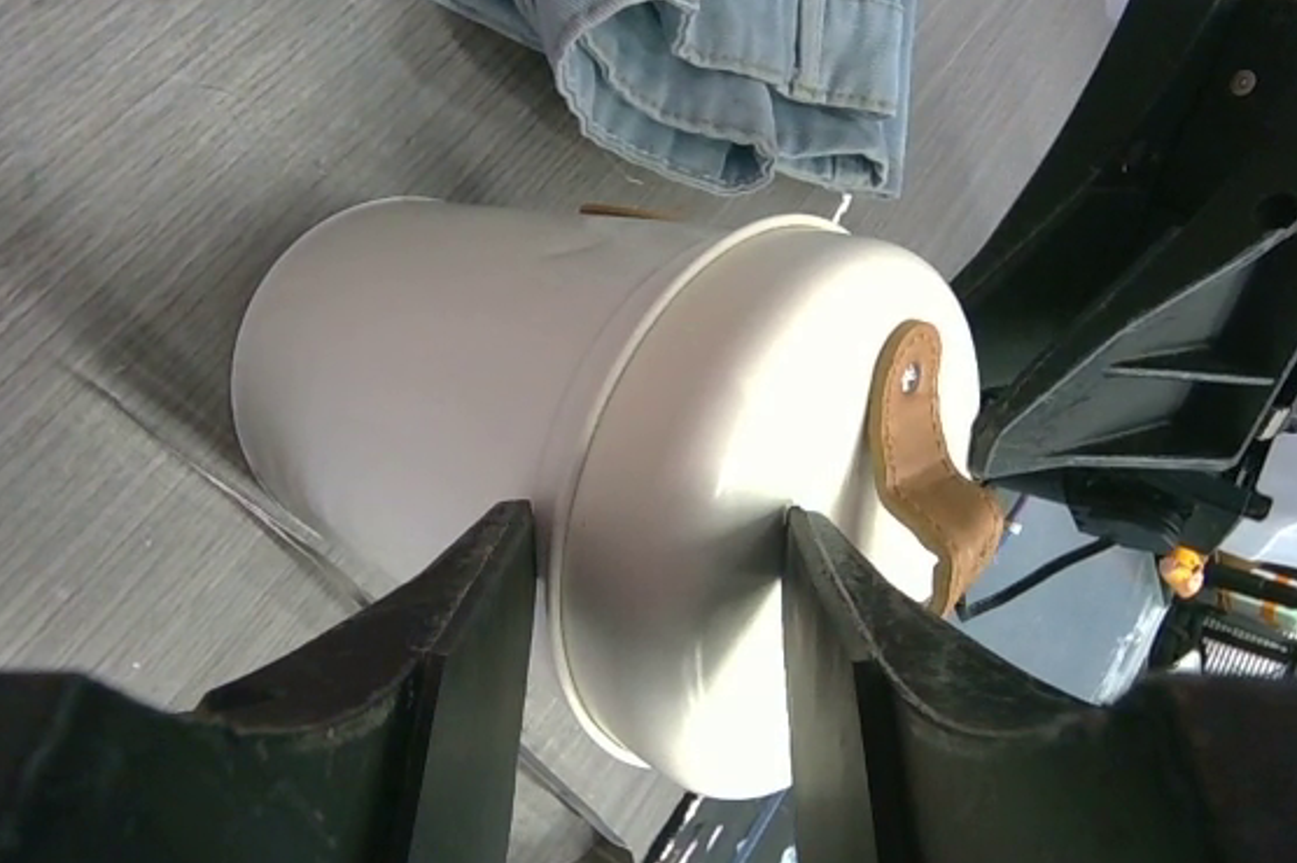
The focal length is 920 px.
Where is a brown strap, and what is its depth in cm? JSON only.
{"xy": [950, 514], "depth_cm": 14.6}
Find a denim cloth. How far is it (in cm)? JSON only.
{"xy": [738, 75], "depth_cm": 30.5}
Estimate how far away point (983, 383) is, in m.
0.225
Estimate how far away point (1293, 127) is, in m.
0.186
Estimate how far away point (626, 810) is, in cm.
39.6
